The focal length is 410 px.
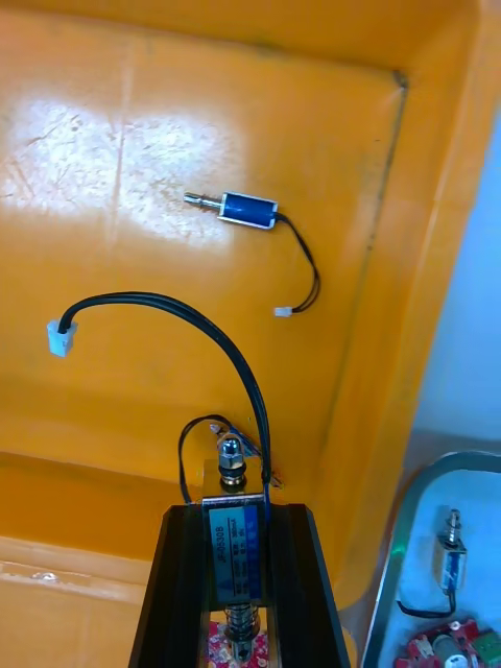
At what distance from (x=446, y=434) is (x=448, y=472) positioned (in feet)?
0.08

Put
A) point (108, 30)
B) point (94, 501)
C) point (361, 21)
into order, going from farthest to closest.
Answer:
point (94, 501)
point (108, 30)
point (361, 21)

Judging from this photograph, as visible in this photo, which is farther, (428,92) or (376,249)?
(376,249)

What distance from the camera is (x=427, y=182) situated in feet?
0.60

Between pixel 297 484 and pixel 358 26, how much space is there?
26.2 centimetres

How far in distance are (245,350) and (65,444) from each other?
0.452ft

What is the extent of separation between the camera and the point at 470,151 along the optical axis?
0.551ft

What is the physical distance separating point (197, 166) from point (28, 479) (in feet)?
0.72

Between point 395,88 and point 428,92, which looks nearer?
point 428,92

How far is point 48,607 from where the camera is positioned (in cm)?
29.9

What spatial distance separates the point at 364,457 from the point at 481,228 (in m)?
0.15

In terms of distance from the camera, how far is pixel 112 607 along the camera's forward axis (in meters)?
0.30

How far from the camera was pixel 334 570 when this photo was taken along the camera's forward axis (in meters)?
0.21

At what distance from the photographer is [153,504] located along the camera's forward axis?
0.26 metres

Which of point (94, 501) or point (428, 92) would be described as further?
point (94, 501)

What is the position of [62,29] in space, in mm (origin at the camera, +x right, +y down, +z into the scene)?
(-98, -162, 223)

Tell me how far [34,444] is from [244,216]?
20.4cm

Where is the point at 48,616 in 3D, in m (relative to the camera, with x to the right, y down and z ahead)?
(-0.142, 0.217, 0.301)

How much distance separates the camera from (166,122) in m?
0.23

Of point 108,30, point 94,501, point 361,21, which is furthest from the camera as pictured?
point 94,501

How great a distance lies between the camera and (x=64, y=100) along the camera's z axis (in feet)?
0.76

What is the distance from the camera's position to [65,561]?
21.5 cm

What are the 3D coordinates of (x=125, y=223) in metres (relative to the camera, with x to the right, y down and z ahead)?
(-0.068, -0.059, 0.244)
